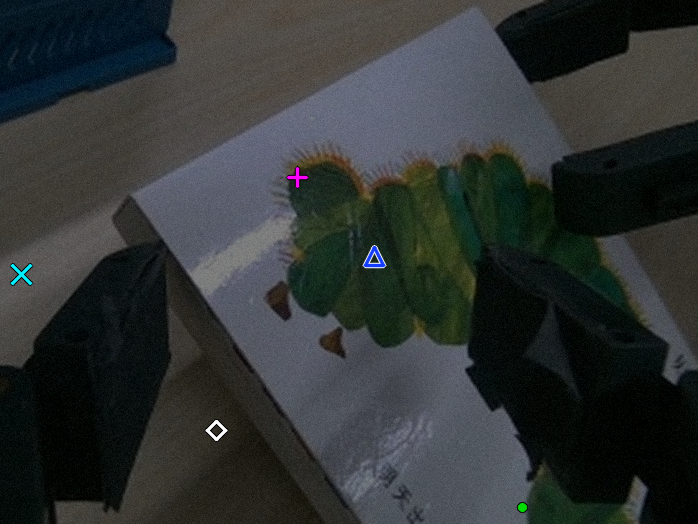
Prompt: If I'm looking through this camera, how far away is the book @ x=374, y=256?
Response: roughly 4.8 inches

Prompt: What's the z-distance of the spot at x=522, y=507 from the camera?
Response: roughly 5.0 inches

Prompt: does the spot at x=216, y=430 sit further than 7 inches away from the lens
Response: no

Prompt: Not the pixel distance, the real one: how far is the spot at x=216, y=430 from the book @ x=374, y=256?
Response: roughly 2.5 inches

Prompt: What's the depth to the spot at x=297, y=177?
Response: roughly 4.0 inches

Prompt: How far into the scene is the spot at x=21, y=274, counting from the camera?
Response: roughly 5.5 inches

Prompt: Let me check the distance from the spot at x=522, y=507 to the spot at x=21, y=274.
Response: roughly 5.3 inches

